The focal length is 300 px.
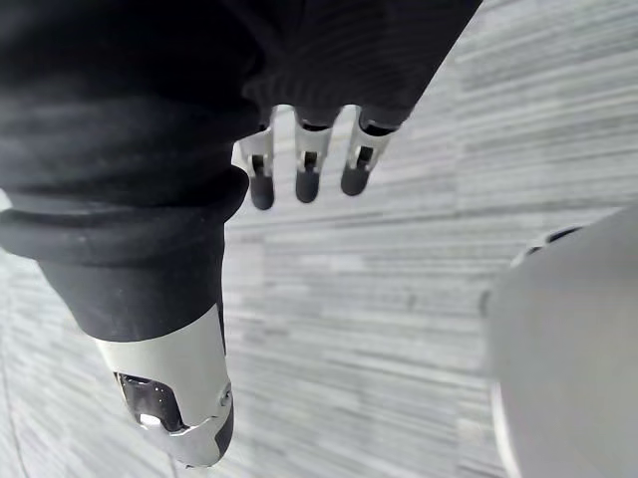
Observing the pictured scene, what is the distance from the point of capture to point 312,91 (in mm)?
82

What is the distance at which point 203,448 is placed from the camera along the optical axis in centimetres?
8.3

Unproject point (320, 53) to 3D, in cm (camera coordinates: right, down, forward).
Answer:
(0.2, -4.5, 6.9)

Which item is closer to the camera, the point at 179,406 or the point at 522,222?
the point at 179,406

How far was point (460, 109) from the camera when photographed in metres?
0.57

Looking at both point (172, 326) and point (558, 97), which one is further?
point (558, 97)

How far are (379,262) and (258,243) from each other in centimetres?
38.4

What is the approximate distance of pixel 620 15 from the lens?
0.43 m

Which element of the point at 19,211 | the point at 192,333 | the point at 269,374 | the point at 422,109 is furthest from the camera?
the point at 269,374

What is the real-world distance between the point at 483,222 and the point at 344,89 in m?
0.56

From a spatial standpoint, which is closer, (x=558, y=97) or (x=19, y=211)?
(x=19, y=211)

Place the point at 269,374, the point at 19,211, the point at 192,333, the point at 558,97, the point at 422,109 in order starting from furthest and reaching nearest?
1. the point at 269,374
2. the point at 422,109
3. the point at 558,97
4. the point at 192,333
5. the point at 19,211

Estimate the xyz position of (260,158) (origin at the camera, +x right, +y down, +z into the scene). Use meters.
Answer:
(-0.022, -0.039, 0.129)

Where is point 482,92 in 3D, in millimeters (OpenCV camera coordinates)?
(313, -287, 549)

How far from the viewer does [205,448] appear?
84 mm

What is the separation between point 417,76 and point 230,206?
69mm

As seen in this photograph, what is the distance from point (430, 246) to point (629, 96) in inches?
14.44

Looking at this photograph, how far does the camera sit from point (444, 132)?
1.928ft

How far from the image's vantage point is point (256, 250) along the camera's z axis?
0.90 meters

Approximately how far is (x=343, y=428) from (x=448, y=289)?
433 millimetres

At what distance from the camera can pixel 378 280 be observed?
67.4cm

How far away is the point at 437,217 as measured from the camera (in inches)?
23.50

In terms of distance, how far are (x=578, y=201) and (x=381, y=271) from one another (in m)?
0.35
